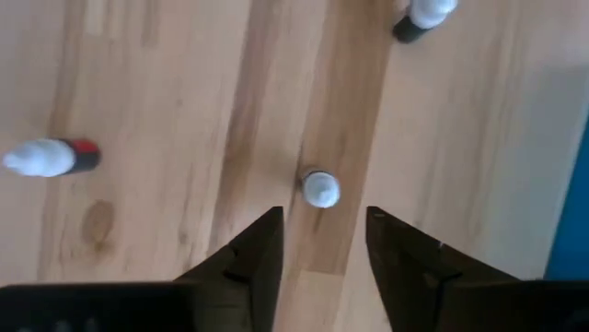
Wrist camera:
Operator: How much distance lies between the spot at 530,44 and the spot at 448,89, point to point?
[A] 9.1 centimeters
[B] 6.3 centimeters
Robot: [B]
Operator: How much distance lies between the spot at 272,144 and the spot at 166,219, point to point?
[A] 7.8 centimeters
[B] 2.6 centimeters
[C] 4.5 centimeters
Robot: [A]
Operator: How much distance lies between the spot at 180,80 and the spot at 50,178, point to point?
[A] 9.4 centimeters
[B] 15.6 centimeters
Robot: [A]
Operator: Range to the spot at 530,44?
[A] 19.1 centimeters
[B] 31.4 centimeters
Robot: [A]
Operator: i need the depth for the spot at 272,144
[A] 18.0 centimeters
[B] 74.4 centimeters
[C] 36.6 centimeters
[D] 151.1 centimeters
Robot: [A]
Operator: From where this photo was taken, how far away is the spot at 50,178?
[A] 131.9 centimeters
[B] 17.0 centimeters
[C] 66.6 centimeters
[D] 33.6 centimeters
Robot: [B]
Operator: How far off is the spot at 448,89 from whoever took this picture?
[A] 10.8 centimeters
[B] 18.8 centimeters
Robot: [B]
